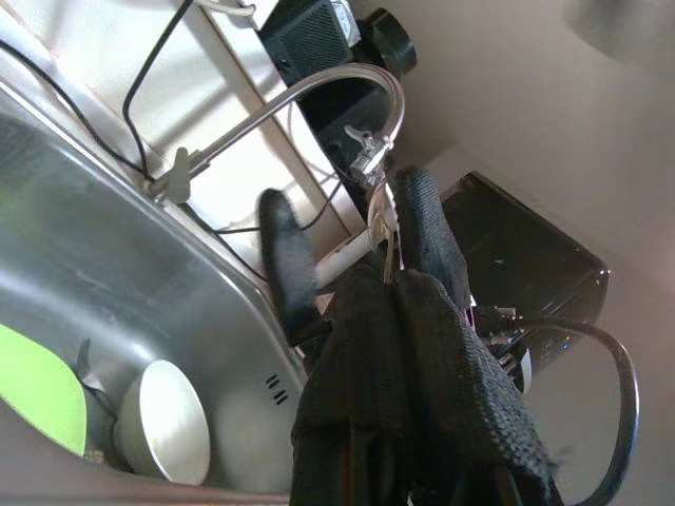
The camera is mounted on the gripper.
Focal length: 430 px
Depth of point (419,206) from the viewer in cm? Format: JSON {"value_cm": 17.4}
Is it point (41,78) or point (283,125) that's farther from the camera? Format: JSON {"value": "point (283,125)"}
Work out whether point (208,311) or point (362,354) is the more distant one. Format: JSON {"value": "point (208,311)"}
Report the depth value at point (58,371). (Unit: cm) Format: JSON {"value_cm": 44.3}
